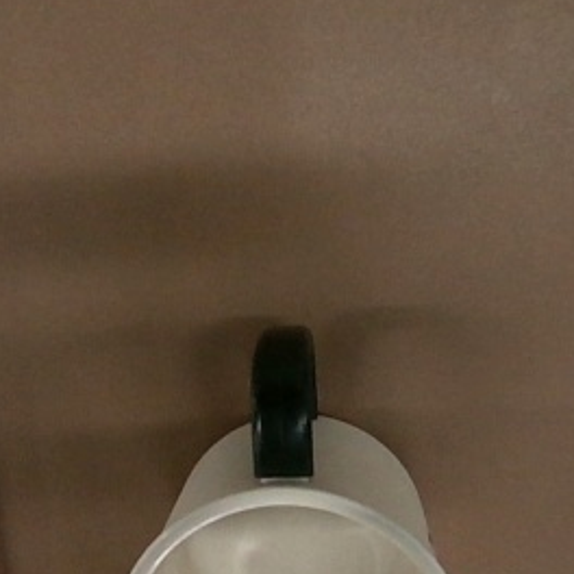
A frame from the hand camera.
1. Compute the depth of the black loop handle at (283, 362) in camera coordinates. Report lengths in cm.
23.2 centimetres
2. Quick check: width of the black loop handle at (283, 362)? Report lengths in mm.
17 millimetres
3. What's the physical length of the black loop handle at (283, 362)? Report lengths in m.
0.043 metres
